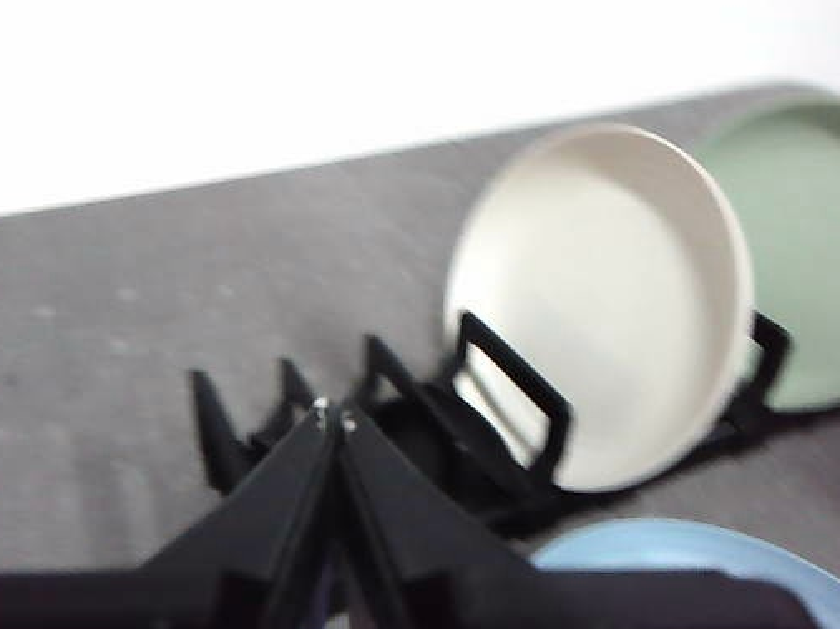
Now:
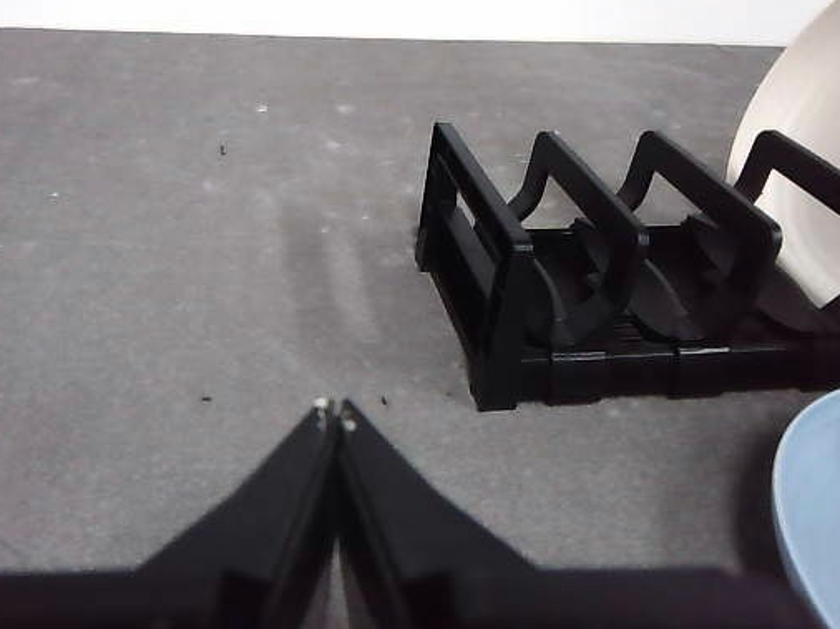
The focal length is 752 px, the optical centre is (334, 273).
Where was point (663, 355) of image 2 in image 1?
hidden
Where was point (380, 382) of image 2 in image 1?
out of view
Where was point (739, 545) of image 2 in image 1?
out of view
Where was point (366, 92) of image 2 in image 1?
[146, 267]
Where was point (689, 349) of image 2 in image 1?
hidden
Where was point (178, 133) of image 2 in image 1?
out of view
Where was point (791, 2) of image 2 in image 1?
[507, 93]
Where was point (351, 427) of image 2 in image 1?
on the gripper
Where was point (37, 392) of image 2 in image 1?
out of view
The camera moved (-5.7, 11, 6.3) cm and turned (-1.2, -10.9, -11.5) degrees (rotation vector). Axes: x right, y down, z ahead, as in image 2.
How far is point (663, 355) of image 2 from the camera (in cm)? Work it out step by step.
Match in image 1: hidden, so can't triangulate
Depth by eye ≈ 31.6 cm
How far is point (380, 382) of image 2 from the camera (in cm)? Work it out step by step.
Match in image 1: out of view, so can't triangulate
Depth by eye ≈ 32.1 cm
